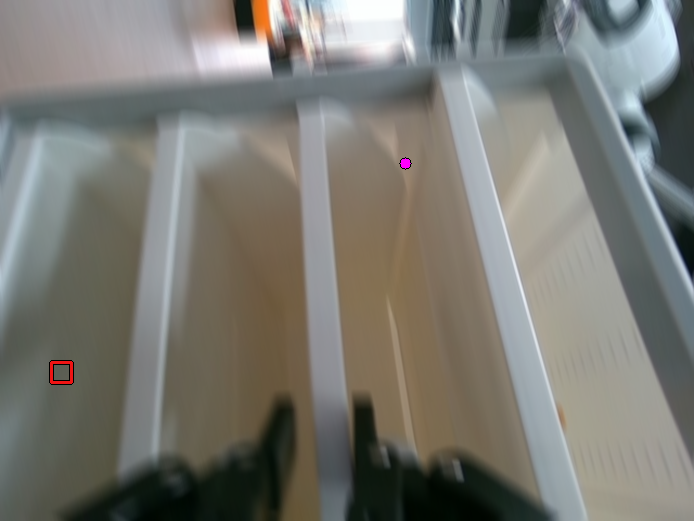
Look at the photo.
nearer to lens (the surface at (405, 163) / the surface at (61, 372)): the surface at (61, 372)
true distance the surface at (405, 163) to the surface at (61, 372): 20.9cm
